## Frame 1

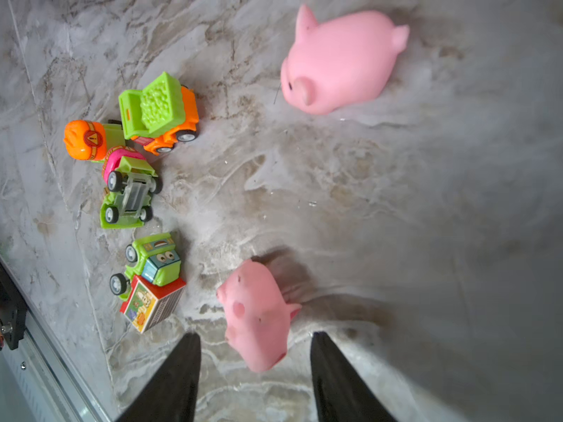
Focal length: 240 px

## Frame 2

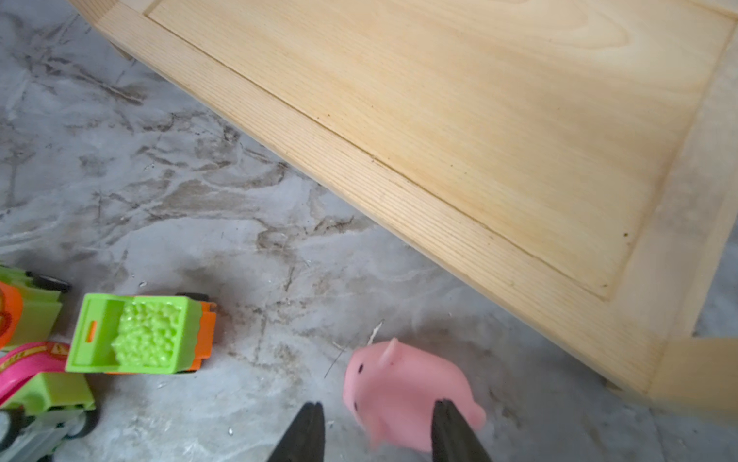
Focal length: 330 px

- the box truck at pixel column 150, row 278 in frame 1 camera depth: 13.8 cm.
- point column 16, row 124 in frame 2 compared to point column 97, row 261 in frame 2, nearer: Point column 97, row 261 in frame 2.
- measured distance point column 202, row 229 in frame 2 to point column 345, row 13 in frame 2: 12.2 cm.
